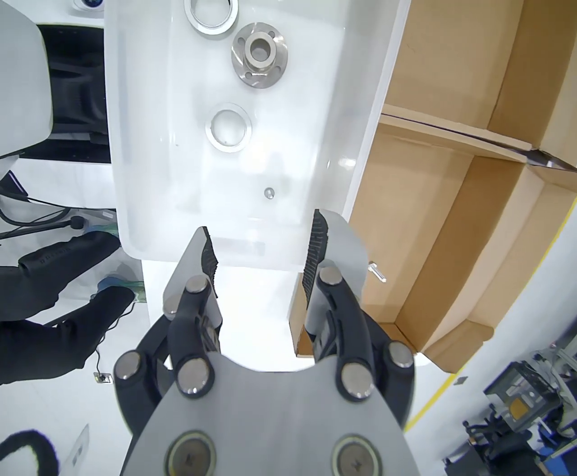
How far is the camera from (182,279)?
0.304 ft

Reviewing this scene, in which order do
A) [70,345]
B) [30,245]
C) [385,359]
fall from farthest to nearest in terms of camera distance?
[30,245] → [70,345] → [385,359]

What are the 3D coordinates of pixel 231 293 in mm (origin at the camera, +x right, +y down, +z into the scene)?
(-71, 99, 338)

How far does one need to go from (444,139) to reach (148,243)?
0.31 metres

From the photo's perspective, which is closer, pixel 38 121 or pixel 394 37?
pixel 394 37

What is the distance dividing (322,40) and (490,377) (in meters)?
3.10

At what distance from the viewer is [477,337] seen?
0.40 m

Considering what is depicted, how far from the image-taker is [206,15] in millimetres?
195

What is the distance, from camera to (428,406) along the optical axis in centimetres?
199.8

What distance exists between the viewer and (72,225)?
34.59 inches

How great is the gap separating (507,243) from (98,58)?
3.231ft

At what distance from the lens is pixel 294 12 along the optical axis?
20.1cm

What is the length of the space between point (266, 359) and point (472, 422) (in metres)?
3.74

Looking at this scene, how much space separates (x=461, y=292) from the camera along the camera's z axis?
0.29m

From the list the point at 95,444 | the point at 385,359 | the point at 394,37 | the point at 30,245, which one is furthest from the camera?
the point at 95,444

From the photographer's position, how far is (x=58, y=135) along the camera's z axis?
594 mm

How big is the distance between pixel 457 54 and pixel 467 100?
54 mm

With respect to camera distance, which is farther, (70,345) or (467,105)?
(70,345)

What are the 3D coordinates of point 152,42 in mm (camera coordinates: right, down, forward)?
(-118, -179, 198)

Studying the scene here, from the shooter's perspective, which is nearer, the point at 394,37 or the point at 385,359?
the point at 385,359

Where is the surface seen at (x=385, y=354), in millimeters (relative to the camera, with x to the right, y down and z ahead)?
(35, 40, 67)

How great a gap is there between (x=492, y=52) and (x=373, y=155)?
0.617 feet

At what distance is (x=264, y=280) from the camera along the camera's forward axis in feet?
1.09
